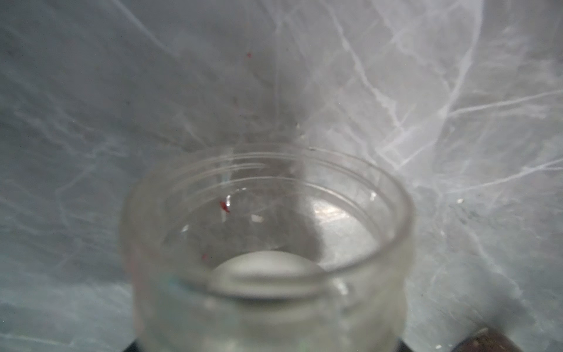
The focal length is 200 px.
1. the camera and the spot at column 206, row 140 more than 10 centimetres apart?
no
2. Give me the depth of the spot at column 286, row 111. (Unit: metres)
about 0.075 metres
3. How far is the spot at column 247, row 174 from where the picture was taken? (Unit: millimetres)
about 81 millimetres
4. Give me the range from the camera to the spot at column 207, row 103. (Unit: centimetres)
about 7.0 centimetres
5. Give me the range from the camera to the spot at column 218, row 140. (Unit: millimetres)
about 75 millimetres
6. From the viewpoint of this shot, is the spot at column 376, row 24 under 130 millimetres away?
yes
